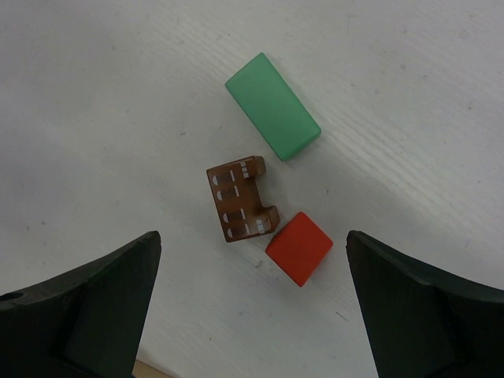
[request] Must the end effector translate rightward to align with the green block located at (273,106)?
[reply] Yes
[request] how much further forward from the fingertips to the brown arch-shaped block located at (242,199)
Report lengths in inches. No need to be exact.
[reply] 1 in
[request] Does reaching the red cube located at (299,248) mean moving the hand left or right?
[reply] Right
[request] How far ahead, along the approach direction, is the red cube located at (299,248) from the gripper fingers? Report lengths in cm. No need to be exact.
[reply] 1 cm
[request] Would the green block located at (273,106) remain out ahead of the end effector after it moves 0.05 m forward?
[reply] Yes
